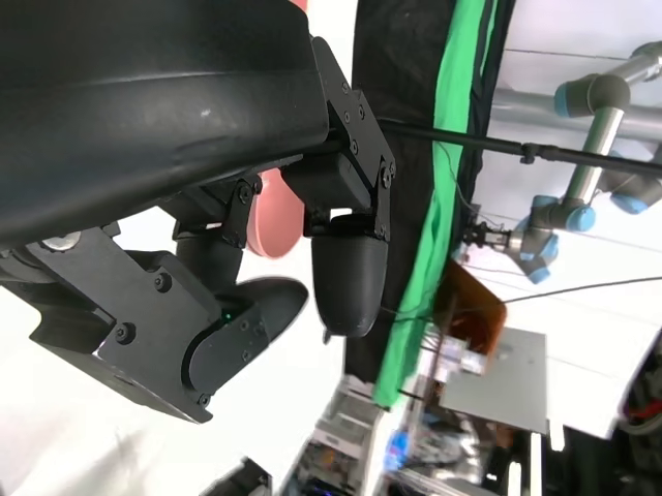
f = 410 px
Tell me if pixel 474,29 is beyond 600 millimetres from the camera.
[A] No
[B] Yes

[B] Yes

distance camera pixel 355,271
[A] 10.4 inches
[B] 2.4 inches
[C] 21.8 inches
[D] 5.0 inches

[D] 5.0 inches

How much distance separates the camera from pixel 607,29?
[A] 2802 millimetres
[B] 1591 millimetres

[B] 1591 millimetres

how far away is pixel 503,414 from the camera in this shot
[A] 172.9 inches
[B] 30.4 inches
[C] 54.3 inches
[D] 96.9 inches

[C] 54.3 inches

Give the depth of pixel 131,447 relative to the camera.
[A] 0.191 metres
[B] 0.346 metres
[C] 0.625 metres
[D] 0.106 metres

[B] 0.346 metres

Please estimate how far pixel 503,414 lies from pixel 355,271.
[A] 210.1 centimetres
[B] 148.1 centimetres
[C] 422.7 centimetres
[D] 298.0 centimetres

[B] 148.1 centimetres

